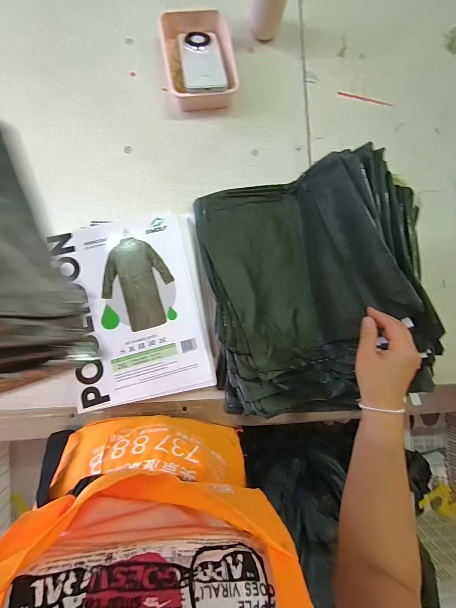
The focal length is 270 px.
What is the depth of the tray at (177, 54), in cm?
49.2
